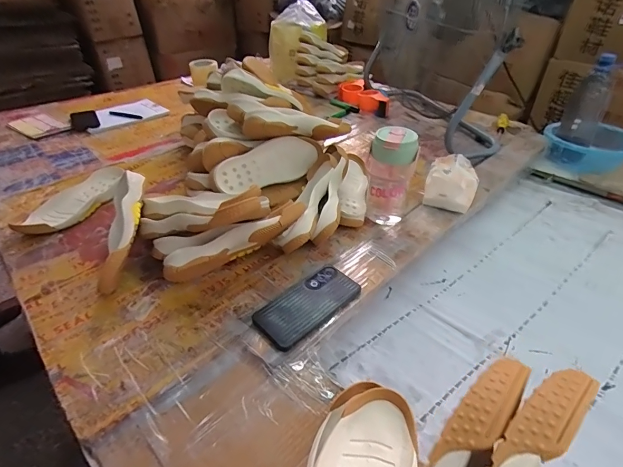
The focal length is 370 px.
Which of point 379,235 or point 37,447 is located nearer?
point 379,235

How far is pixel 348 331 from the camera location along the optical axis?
0.603 metres

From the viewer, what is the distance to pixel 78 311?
1.874ft

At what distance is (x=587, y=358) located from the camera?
0.560 m

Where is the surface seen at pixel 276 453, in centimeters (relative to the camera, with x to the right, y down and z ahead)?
(-4.0, 25.1, 41.9)

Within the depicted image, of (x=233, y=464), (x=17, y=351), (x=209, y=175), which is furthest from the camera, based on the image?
(x=17, y=351)

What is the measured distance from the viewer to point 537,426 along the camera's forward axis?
16.8 cm

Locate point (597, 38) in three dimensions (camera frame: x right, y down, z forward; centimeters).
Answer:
(124.4, -84.9, 159.2)

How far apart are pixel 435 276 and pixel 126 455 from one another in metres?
0.562

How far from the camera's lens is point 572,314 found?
629 millimetres

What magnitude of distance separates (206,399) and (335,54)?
1.384 metres

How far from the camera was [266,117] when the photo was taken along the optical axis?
0.723 metres

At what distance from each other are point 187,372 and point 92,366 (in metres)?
0.128

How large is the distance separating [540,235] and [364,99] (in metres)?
0.772

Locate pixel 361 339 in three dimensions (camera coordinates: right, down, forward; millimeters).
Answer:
(81, 170, 590)

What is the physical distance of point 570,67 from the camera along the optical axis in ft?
5.664

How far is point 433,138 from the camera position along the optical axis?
3.617 feet

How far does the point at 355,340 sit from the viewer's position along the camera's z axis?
23.12 inches

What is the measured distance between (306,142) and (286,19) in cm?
94.8

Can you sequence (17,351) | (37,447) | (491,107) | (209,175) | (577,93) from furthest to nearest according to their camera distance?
(491,107)
(17,351)
(37,447)
(577,93)
(209,175)

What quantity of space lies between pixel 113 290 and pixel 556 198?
1.002 m

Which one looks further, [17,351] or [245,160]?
[17,351]

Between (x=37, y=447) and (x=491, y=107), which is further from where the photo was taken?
(x=491, y=107)
